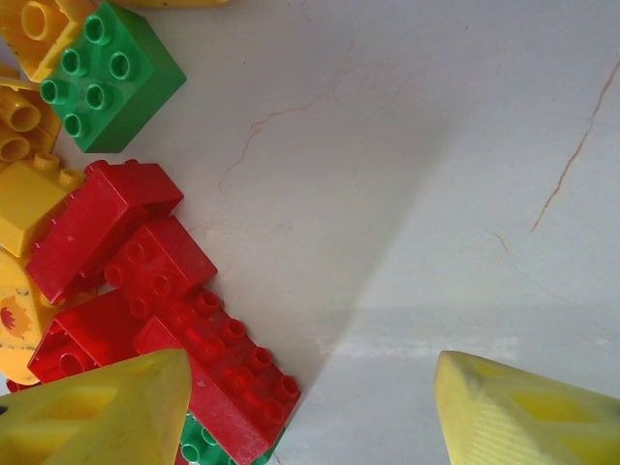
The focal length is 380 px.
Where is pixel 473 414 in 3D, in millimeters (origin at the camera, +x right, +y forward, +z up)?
(32, 74, -36)

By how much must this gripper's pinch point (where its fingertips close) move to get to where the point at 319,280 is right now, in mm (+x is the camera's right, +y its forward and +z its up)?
(3, 55, 15)

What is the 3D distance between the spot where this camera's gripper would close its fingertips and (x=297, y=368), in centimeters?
7.0

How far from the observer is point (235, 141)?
149 mm

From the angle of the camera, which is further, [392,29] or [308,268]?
[308,268]

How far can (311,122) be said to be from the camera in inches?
5.41

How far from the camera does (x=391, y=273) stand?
13.9 centimetres

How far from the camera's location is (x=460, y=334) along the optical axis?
0.443 ft

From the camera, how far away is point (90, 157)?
0.566 ft

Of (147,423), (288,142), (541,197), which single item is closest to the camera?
(147,423)

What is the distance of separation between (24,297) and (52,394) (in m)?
0.12

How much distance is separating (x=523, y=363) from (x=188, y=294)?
0.12 meters

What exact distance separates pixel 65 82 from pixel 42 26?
2.2cm

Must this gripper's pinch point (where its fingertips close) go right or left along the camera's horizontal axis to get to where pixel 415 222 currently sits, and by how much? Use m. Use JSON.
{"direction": "right", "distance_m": 0.036}

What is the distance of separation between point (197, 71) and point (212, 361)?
0.11m

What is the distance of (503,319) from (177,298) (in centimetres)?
11.9

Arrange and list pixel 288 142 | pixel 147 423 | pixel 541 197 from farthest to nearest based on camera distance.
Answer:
pixel 288 142, pixel 541 197, pixel 147 423

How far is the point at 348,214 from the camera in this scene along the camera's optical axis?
0.458ft

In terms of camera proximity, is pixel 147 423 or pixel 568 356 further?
pixel 568 356

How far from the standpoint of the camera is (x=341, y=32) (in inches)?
5.05

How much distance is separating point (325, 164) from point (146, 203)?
0.07m

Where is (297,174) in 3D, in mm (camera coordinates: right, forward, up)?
(-4, 143, 22)

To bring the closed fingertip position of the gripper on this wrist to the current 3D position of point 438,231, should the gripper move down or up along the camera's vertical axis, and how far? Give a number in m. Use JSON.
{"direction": "up", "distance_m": 0.034}

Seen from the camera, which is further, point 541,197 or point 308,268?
point 308,268

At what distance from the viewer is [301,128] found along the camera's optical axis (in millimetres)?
139

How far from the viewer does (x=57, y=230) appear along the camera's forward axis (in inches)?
5.70

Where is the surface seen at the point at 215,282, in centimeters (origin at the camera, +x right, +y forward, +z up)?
(-4.0, 16.4, -2.2)
